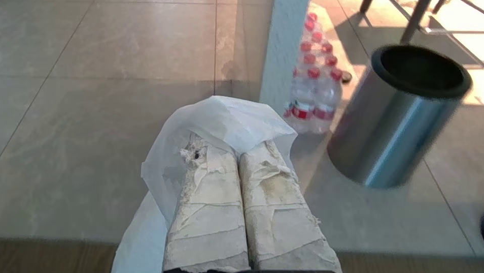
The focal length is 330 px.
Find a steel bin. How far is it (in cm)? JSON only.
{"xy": [394, 117], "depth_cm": 74.5}
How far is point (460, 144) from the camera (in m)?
1.02
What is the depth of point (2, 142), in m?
1.01
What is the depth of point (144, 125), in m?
1.07
